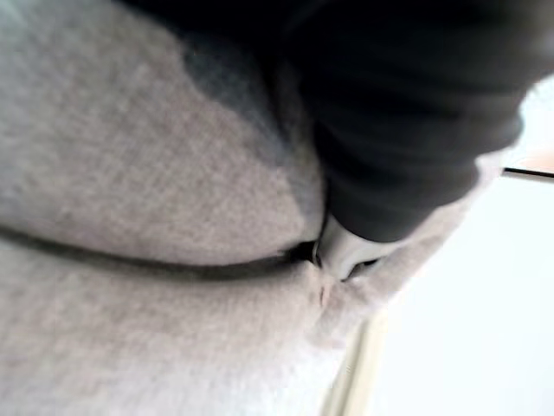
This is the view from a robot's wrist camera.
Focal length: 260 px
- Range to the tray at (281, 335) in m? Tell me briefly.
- The camera can't see the tray from here.
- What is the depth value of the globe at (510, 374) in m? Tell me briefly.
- I can't find the globe in this picture.
- Can you tell how far the grey fabric at (131, 173) is from the camera in m? Tell me briefly.
- Estimated at 0.056 metres.
